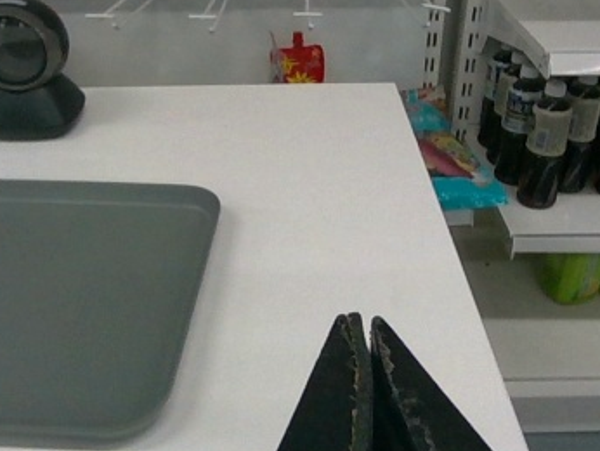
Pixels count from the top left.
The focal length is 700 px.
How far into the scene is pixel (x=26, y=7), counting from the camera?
Depth: 62.6 centimetres.
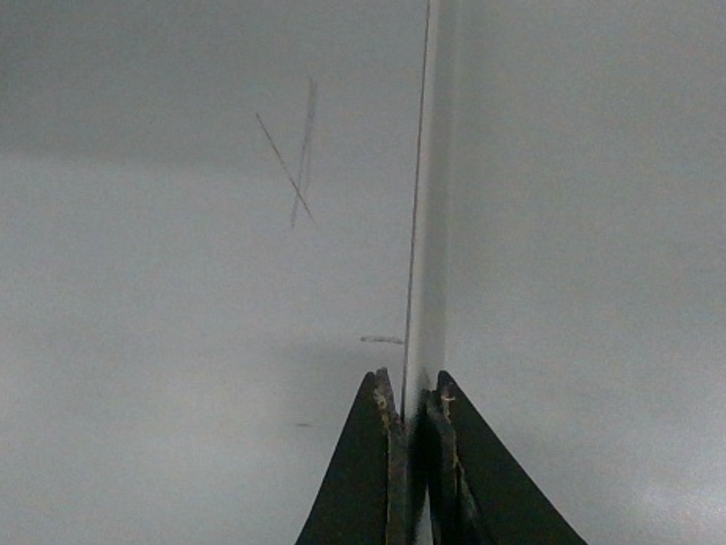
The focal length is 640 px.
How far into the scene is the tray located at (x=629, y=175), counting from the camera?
Depth: 12.7 centimetres.
